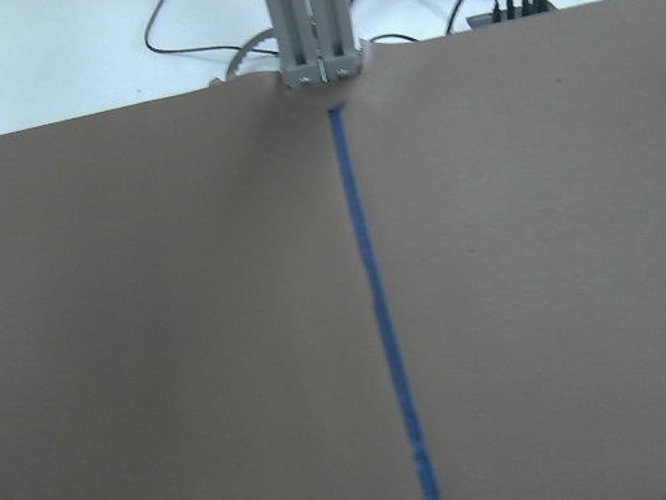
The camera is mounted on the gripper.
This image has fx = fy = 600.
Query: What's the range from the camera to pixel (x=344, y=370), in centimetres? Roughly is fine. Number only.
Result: 41
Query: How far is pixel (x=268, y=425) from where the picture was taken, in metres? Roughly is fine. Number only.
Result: 0.40
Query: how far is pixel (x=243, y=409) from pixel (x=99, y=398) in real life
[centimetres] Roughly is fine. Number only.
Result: 11
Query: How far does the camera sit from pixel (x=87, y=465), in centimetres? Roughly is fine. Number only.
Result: 40
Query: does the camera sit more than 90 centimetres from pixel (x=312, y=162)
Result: No
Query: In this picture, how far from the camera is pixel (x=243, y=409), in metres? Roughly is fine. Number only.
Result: 0.40
